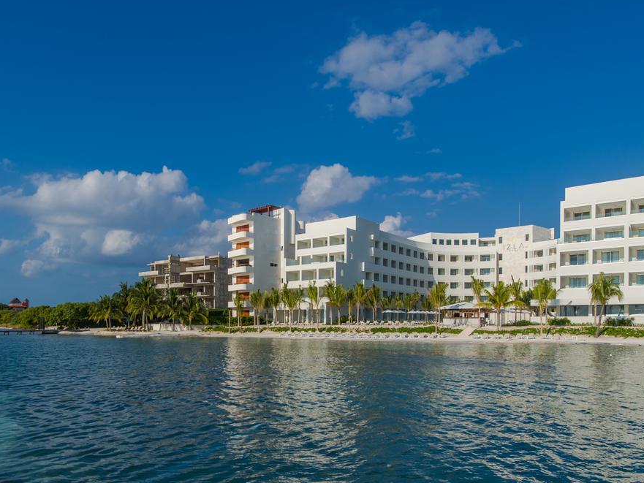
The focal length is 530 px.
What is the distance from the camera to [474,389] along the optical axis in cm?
3029

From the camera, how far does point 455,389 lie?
3055 cm

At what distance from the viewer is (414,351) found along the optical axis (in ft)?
190

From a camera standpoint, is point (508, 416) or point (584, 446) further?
point (508, 416)

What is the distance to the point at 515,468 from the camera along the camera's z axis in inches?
617

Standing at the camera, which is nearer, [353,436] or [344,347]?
[353,436]

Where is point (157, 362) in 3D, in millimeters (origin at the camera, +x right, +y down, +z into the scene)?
(-15496, 11464, 47713)

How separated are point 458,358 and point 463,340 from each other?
24.4 m

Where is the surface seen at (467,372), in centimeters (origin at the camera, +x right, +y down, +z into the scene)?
(1046, 958, 3865)

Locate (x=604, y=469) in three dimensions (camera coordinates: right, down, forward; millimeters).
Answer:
(8184, 6691, 15718)

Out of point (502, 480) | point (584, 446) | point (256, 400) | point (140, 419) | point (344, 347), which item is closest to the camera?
point (502, 480)

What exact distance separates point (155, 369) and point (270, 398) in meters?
18.7

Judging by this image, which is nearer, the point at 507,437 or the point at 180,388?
the point at 507,437

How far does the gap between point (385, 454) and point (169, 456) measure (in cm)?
697

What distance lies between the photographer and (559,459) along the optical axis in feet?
54.4

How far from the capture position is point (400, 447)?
17631 millimetres

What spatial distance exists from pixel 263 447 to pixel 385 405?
365 inches

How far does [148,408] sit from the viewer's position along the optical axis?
79.8 feet

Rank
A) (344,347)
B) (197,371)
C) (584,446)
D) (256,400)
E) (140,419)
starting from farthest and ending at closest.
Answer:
(344,347)
(197,371)
(256,400)
(140,419)
(584,446)

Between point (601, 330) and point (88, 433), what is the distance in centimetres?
7030

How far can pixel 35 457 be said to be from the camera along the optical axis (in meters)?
15.8

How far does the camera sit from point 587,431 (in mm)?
20410

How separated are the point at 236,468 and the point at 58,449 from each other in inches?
259
